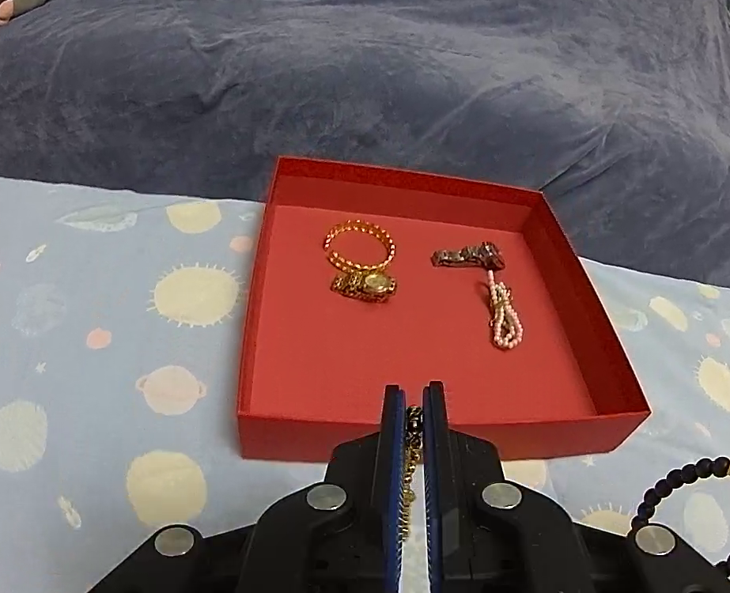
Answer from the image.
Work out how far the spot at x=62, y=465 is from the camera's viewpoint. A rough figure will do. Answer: The spot at x=62, y=465 sits about 23 centimetres away.
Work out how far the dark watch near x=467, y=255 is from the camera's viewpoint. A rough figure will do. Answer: The dark watch near x=467, y=255 sits about 39 centimetres away.
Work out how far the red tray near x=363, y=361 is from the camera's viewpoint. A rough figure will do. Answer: The red tray near x=363, y=361 sits about 32 centimetres away.
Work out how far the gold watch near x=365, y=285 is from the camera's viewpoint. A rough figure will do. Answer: The gold watch near x=365, y=285 sits about 35 centimetres away.
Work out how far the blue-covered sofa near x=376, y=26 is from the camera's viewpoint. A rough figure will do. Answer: The blue-covered sofa near x=376, y=26 sits about 84 centimetres away.
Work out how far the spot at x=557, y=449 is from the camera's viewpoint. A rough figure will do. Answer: The spot at x=557, y=449 sits about 28 centimetres away.
